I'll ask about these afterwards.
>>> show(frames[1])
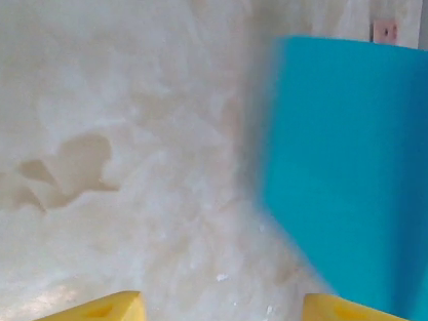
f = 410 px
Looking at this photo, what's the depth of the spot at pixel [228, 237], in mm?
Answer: 252
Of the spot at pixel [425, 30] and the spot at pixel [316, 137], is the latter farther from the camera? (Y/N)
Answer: N
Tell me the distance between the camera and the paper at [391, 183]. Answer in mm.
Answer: 236
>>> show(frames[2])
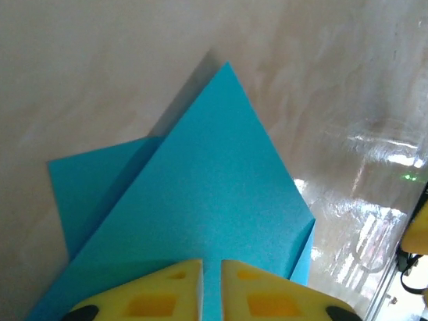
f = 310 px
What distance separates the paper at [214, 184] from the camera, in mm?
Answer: 90
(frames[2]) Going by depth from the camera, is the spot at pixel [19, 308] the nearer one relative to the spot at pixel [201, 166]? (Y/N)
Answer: Y
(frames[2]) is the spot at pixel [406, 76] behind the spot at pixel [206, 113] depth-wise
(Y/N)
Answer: Y
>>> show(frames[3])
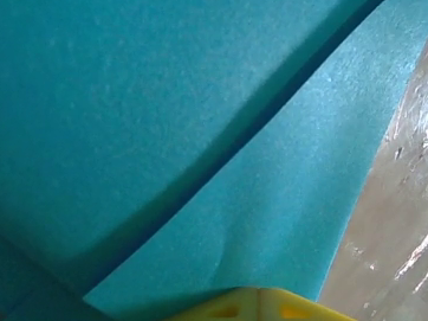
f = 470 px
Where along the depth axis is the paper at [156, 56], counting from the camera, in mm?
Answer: 57
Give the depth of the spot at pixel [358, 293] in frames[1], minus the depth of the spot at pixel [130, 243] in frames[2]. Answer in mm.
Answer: 177
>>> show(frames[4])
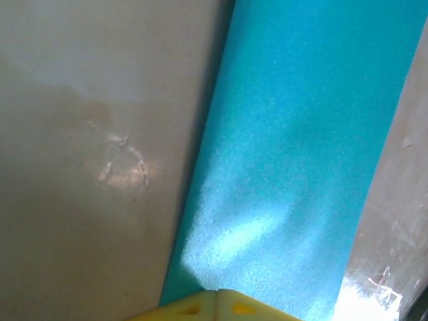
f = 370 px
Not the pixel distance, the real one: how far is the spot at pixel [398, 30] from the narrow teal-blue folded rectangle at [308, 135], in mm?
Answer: 49
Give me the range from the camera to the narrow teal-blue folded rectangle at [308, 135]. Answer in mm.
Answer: 97
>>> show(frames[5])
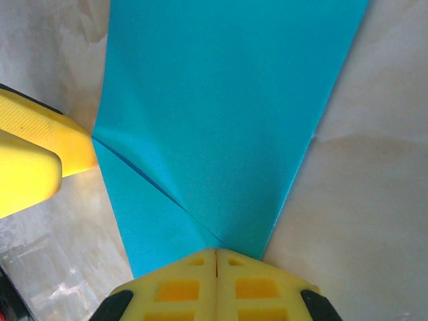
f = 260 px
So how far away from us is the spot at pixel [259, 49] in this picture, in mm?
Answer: 72
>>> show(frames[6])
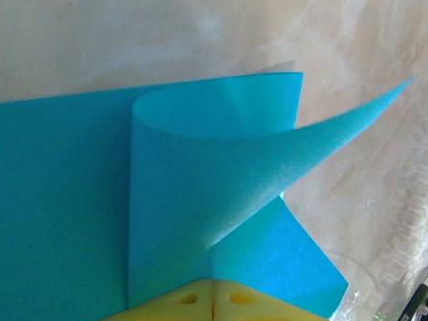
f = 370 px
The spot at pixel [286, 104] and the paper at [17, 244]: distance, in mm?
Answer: 65
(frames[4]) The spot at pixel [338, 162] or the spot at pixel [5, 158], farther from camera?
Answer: spot at pixel [338, 162]
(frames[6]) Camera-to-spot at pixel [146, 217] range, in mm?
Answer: 68
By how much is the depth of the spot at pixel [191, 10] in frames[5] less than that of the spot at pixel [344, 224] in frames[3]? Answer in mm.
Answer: 21
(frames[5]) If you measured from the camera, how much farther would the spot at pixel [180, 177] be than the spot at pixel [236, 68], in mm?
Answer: 23
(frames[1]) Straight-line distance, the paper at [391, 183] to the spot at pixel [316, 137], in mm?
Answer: 51
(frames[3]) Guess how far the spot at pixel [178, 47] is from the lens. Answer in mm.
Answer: 58
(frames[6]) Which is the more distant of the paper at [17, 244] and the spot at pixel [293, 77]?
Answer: spot at pixel [293, 77]
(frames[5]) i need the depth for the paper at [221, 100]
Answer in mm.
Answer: 83
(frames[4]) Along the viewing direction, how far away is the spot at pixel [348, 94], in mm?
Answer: 105
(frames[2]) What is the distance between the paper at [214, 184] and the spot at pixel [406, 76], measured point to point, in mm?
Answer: 178
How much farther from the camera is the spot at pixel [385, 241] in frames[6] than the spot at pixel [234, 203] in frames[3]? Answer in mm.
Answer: 159
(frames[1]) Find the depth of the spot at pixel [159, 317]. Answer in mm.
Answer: 209
